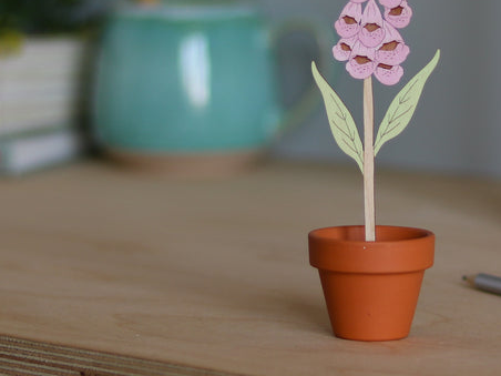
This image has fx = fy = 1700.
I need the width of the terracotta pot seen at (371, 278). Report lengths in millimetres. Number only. 45
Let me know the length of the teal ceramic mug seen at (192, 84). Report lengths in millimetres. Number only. 142
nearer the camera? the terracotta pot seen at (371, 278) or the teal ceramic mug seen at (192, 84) terracotta pot
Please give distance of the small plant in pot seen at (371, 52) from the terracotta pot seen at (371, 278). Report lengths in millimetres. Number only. 90
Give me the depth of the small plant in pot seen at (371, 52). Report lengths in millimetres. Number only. 678
